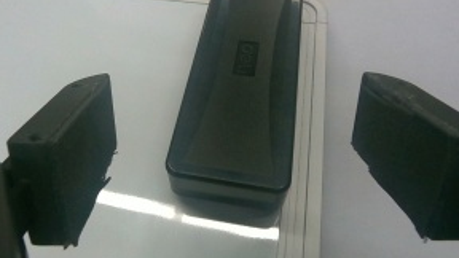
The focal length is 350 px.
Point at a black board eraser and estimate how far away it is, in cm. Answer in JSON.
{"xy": [230, 152], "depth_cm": 14.1}
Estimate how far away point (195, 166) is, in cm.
13.8
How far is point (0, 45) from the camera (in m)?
0.221
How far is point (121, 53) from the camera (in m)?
0.213
